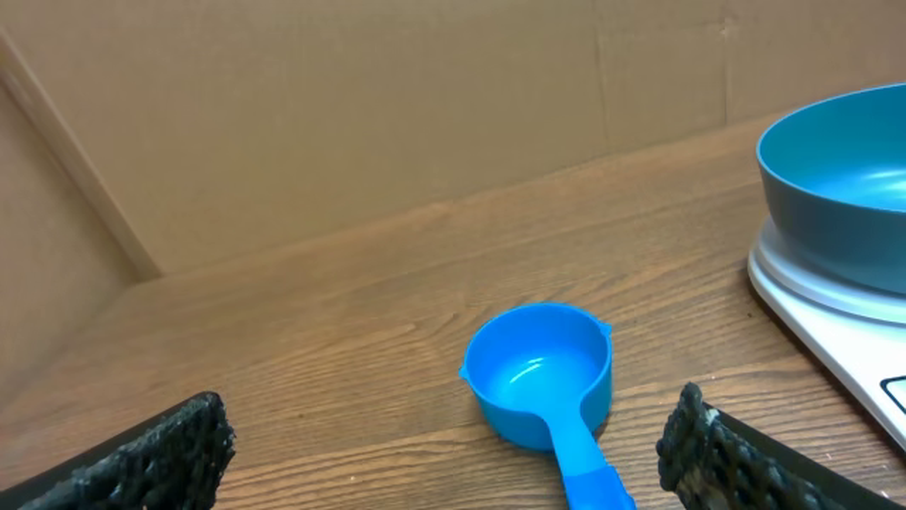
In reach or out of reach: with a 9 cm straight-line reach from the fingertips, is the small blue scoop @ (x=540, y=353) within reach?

no

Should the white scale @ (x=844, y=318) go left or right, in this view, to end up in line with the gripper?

left

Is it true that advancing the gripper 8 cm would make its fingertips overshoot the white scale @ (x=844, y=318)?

no

